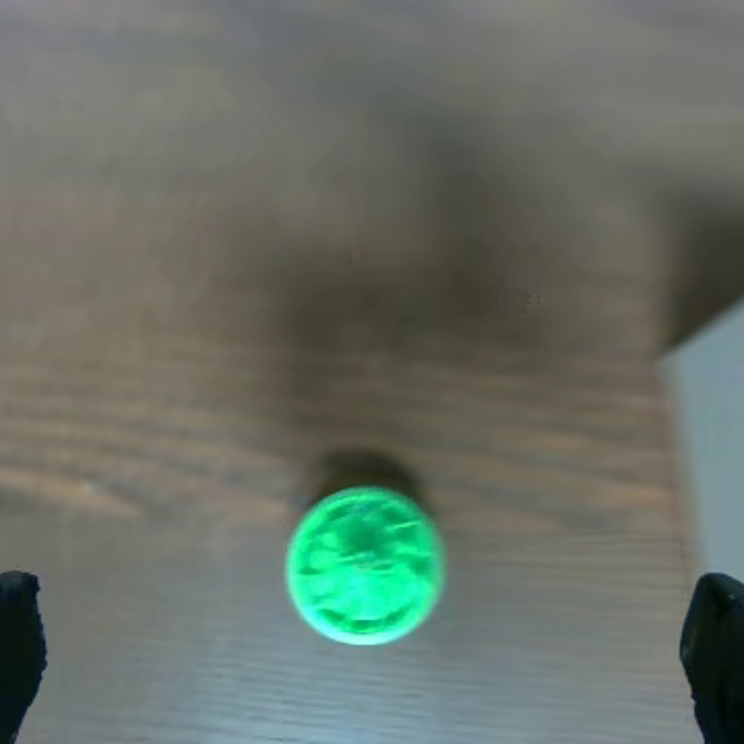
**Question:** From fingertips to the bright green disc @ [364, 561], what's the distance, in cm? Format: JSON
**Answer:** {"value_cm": 13.5}

